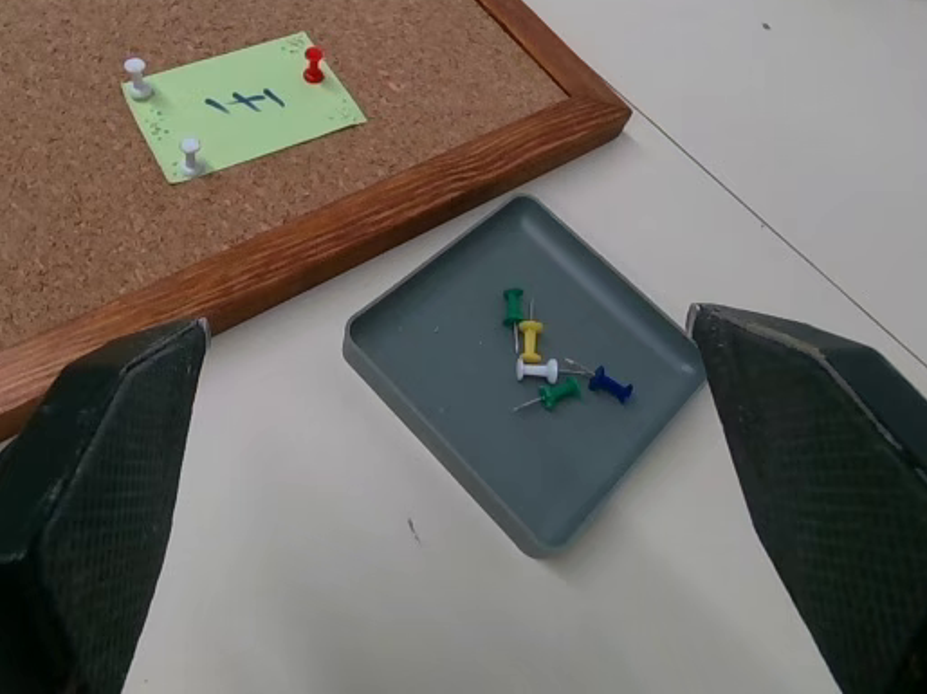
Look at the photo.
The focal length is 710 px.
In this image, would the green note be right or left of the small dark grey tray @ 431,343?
Left

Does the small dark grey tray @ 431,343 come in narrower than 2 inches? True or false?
False

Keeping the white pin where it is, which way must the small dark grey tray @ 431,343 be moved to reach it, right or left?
Left

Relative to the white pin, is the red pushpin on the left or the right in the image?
Right

